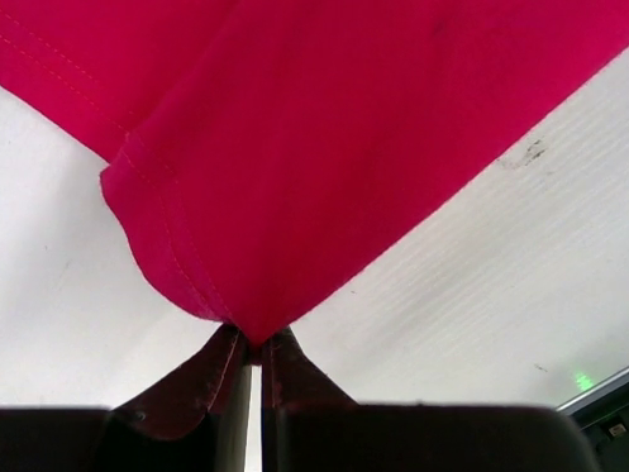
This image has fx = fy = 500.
I'd like to know which is nearer the camera: the spot at pixel (461,34) or the spot at pixel (118,230).
the spot at pixel (461,34)
If I'm looking through this camera, how far away is the spot at pixel (93,211)? Roughly is fine. Spell it out.
one hundred seventy-six millimetres
depth of the spot at pixel (367,392) relative to the spot at pixel (408,138), how much more
Roughly is fine. Spell it out.
one hundred twenty-six millimetres
How far does the spot at pixel (461,63) lie from the point of view of this shot? Roughly is fine. Spell it out.
one hundred twelve millimetres
